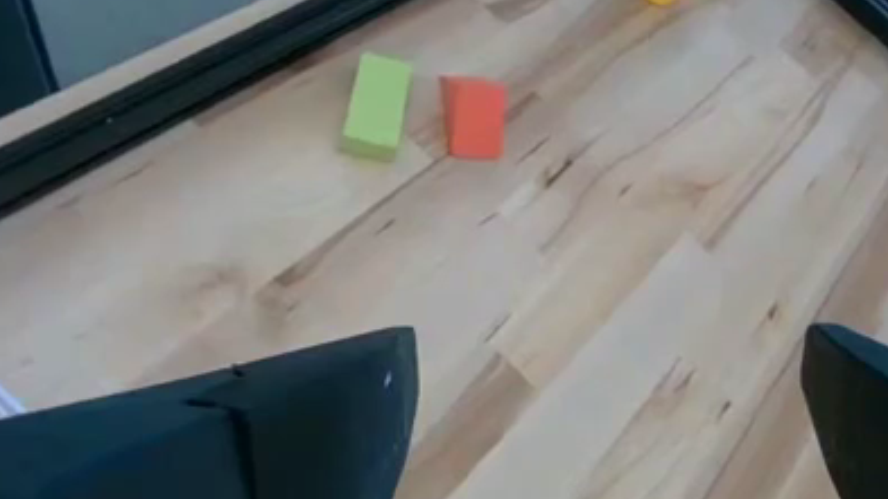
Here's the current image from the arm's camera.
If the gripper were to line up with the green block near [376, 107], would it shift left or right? left
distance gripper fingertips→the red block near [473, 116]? 331 mm
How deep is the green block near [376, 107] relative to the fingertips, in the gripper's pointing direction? 304 mm
